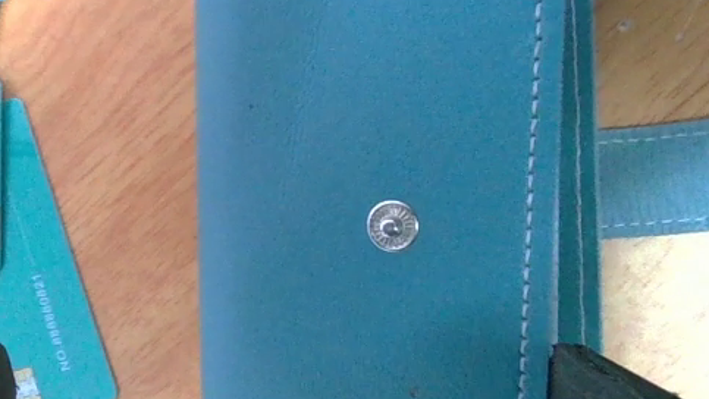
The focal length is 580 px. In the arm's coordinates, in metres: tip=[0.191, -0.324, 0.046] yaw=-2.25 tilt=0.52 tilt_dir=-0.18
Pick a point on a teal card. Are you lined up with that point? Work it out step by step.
Teal card: at (33, 308)
Where the gripper would land: (292, 355)
Offset right in the image ≈ -0.079 m
Offset up in the image ≈ -0.004 m
Image right, in the arm's axes = (cos(yaw), sin(yaw)) = (cos(-2.25), sin(-2.25)) = (-0.628, -0.778)
Image up, in the arm's axes = (-sin(yaw), cos(yaw)) = (0.778, -0.628)
Move = offset right * image right + offset up * image up = -0.079 * (-0.628, -0.778) + (-0.004) * (0.778, -0.628) = (0.046, 0.064) m
Target = tip + move = (0.191, -0.324) + (0.046, 0.064) = (0.237, -0.260) m
Distance to move = sqrt(0.046^2 + 0.064^2) = 0.079 m
Lined up (within 0.02 m)? 0.079 >= 0.02, so no
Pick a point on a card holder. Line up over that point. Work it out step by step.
Card holder: at (404, 63)
Where the gripper would land: (292, 355)
Offset right in the image ≈ 0.021 m
Offset up in the image ≈ 0.053 m
Image right, in the arm's axes = (cos(yaw), sin(yaw)) = (cos(-2.25), sin(-2.25)) = (-0.628, -0.778)
Image up, in the arm's axes = (-sin(yaw), cos(yaw)) = (0.778, -0.628)
Move = offset right * image right + offset up * image up = 0.021 * (-0.628, -0.778) + 0.053 * (0.778, -0.628) = (0.028, -0.050) m
Target = tip + move = (0.191, -0.324) + (0.028, -0.050) = (0.219, -0.374) m
Distance to move = sqrt(0.028^2 + (-0.050)^2) = 0.057 m
Lined up before moving (within 0.02 m)? 0.057 >= 0.02, so no
